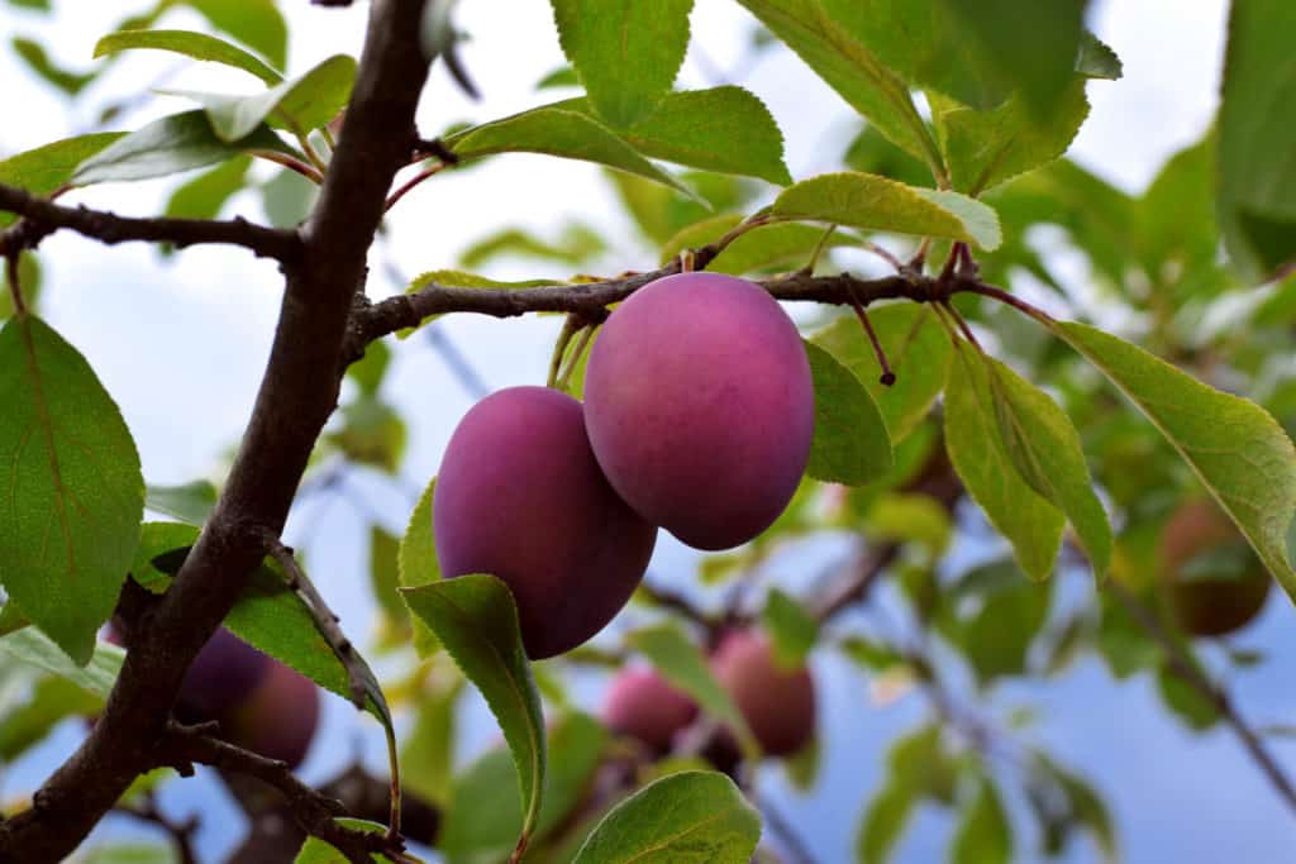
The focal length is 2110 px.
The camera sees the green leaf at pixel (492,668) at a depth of 31.9 centimeters.
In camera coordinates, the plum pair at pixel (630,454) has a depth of 30.3 centimeters.
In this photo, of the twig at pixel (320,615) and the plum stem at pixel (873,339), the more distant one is the plum stem.
